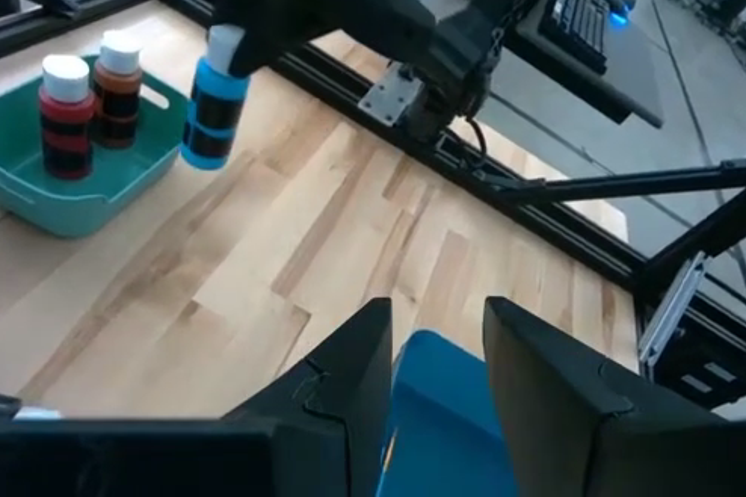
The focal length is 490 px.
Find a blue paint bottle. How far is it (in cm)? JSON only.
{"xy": [219, 89], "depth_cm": 30.6}
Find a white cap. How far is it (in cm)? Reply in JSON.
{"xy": [65, 67], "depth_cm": 33.3}
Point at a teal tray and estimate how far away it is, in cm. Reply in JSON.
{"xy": [68, 207], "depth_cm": 33.0}
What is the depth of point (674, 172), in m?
0.549
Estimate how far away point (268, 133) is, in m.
0.535
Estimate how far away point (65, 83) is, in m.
0.330
